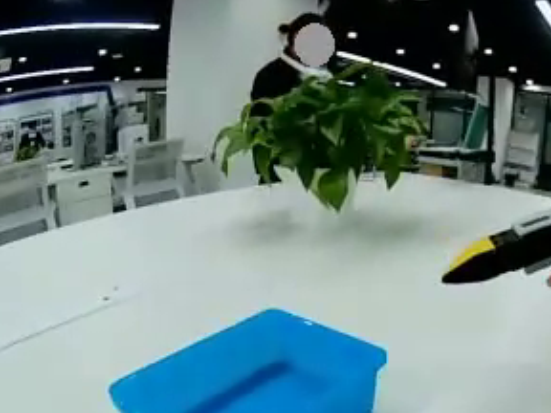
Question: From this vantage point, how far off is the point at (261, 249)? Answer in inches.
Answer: Approx. 27.5 in

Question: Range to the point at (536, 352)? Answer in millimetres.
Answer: Approx. 330 mm

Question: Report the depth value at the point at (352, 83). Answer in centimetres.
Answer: Approx. 77.7 cm

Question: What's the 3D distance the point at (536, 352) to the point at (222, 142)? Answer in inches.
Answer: Approx. 26.0 in

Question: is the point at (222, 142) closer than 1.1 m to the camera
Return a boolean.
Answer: True

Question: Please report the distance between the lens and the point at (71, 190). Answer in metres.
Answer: Approx. 2.468 m

